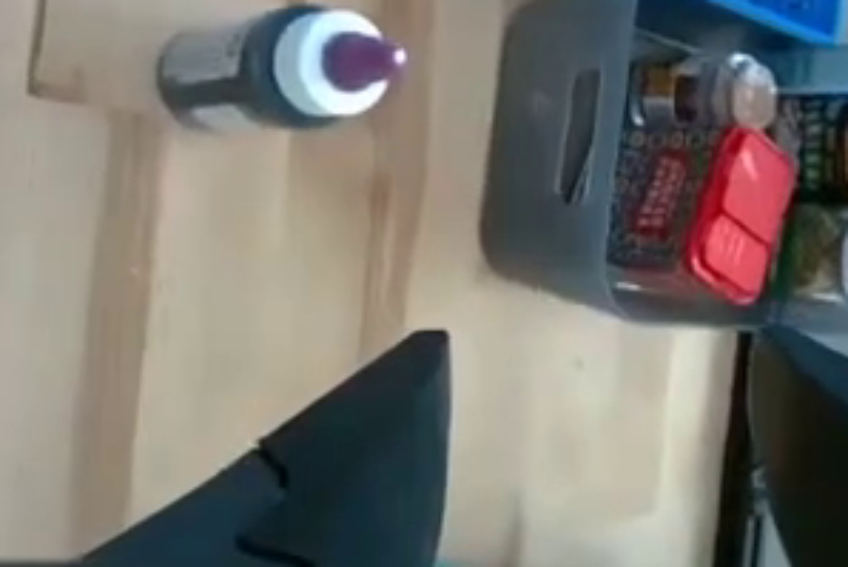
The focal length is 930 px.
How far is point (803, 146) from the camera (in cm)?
41.3
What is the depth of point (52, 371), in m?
0.287
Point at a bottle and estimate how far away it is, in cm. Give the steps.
Pixel: (294, 69)
Opposite edges: (280, 10), (283, 127)
Size in the image = sqrt((283 - 280)**2 + (127 - 10)**2) = 117 px
Physical size ~ 3.1 cm
Depth = focal length * physical size / size in the image = 930 * 3.1 / 117 = 24.6 cm
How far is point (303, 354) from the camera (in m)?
0.342
